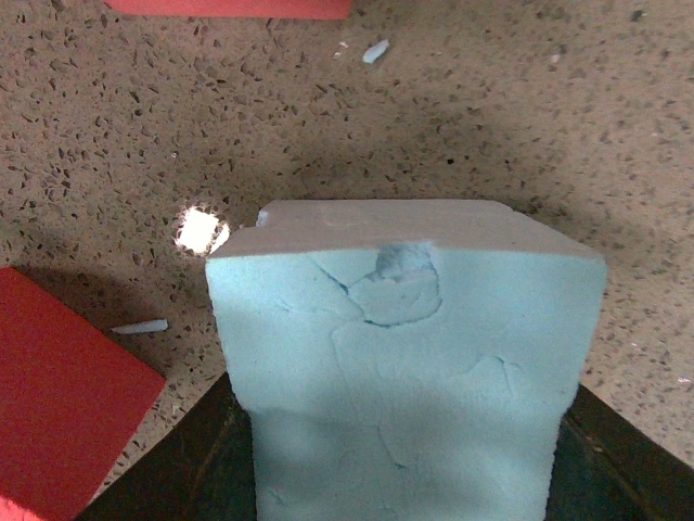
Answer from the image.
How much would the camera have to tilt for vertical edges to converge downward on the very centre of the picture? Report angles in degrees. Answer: 15 deg.
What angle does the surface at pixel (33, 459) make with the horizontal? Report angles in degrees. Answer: 82 deg.
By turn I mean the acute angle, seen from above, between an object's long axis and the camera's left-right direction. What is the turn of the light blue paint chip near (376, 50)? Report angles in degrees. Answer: 43 deg.
